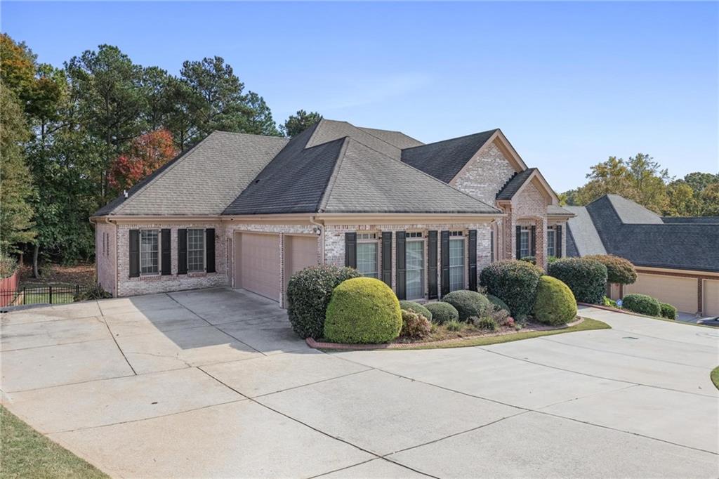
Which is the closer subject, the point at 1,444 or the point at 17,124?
the point at 1,444

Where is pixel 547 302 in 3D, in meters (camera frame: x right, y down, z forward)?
(5.91, 1.98, 15.37)

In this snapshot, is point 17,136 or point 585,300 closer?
point 585,300

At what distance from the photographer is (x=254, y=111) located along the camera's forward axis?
4519 centimetres

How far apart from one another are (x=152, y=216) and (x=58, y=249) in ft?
66.3

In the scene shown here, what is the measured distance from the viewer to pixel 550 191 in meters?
22.4

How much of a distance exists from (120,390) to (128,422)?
1.60 meters

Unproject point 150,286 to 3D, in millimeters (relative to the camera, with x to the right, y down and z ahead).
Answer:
(-8239, 1842, 19266)

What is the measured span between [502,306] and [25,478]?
1283cm

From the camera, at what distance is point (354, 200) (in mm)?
14797

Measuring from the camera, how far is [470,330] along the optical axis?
13789 mm

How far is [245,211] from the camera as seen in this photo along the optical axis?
18.8 m

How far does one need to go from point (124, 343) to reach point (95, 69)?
31.8 m

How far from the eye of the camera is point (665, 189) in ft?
199

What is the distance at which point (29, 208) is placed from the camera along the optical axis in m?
26.9

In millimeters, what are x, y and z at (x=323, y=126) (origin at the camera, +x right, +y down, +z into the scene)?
(-1829, -5735, 24703)

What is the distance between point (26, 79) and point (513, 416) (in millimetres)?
35622

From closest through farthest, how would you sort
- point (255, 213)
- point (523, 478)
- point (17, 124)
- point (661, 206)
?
point (523, 478)
point (255, 213)
point (17, 124)
point (661, 206)

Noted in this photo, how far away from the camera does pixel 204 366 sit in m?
10.1

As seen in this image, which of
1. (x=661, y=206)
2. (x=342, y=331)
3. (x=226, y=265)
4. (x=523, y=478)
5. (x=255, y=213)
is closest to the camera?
(x=523, y=478)

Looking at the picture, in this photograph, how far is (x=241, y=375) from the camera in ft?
31.0

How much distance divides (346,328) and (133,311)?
826cm

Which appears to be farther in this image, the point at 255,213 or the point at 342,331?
the point at 255,213
